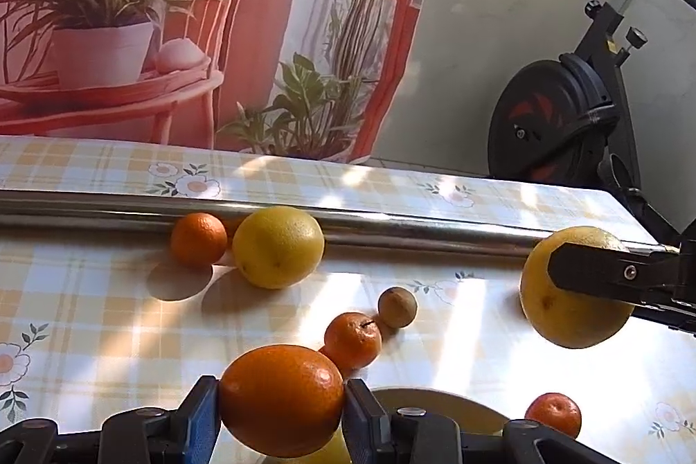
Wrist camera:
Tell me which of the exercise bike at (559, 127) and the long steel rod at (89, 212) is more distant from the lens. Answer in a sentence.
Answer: The exercise bike is further away.
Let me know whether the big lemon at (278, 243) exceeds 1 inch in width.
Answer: Yes.
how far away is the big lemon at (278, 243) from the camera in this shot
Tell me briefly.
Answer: 12.8 inches, roughly.
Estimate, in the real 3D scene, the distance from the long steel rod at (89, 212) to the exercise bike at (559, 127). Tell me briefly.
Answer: Straight line: 48.1 inches.
